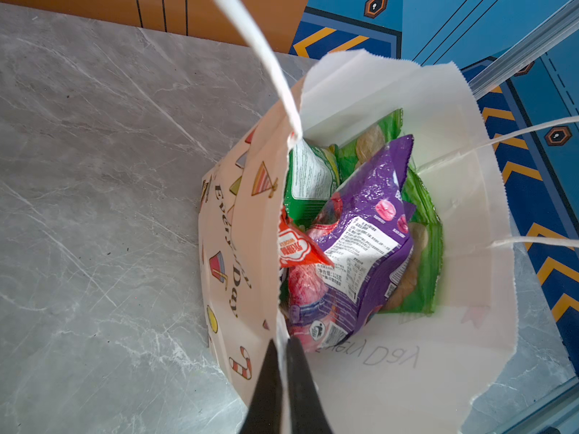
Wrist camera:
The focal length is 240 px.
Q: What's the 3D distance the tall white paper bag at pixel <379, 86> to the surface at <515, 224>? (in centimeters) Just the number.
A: 75.4
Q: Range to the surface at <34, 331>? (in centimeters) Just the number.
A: 25.6
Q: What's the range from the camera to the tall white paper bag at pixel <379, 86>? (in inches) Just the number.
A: 7.0
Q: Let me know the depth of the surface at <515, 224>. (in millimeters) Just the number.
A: 678
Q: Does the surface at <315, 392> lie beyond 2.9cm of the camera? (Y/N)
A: Y
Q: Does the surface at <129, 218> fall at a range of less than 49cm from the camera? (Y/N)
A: Y
